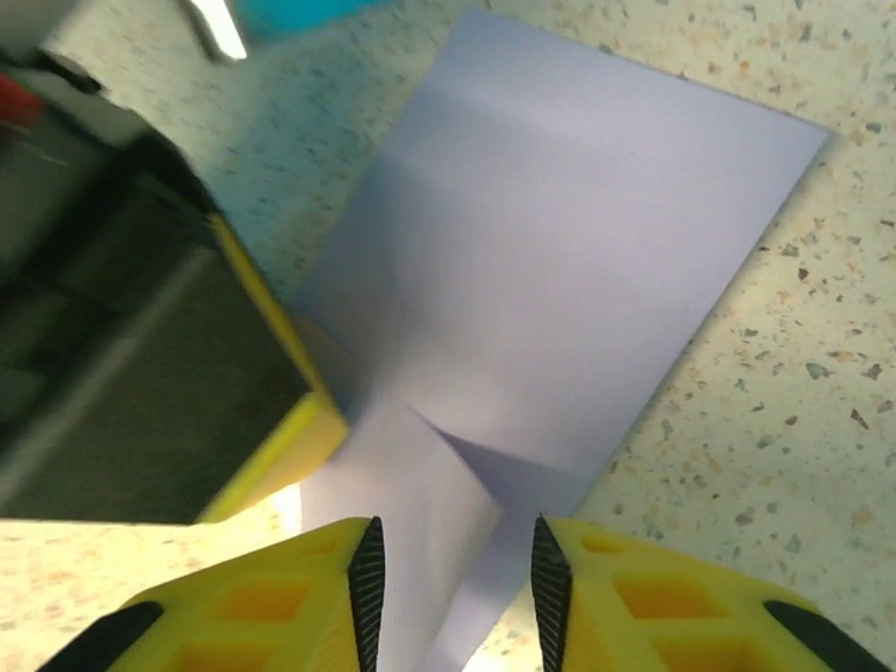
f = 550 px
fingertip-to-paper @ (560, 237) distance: 80 mm
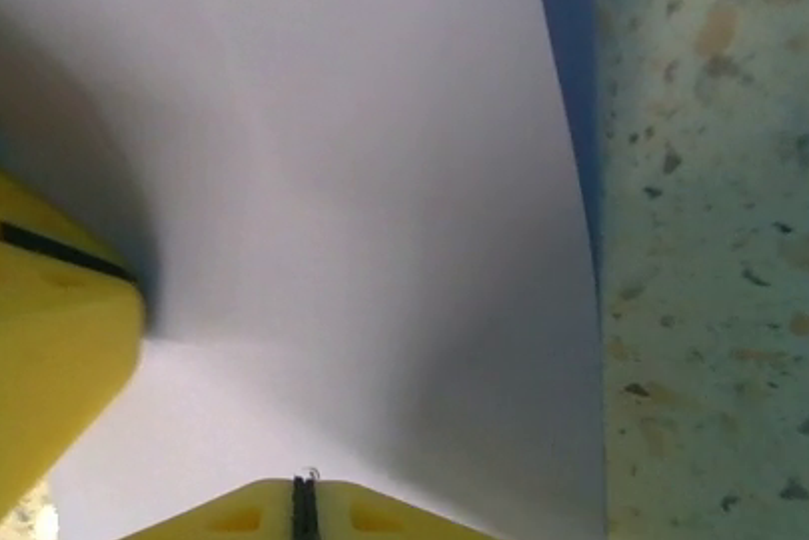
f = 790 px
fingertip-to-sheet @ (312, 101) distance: 50 mm
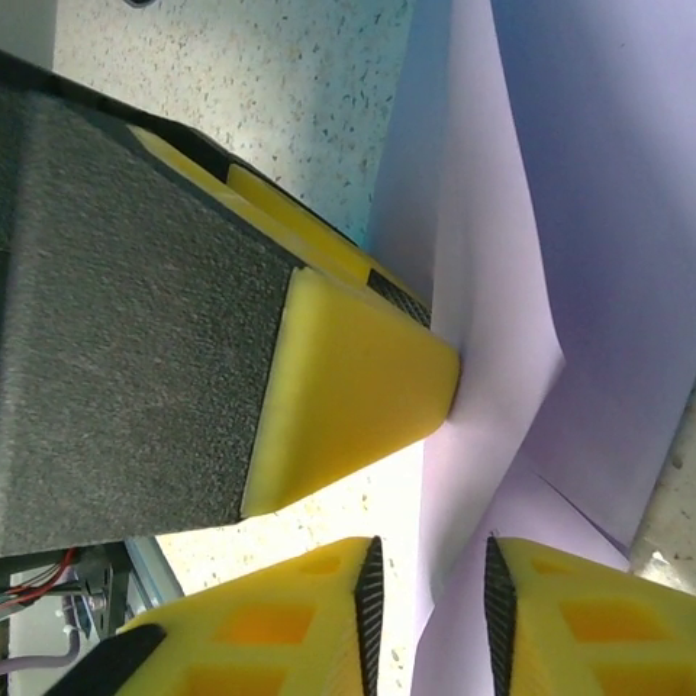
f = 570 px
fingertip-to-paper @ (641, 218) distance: 69 mm
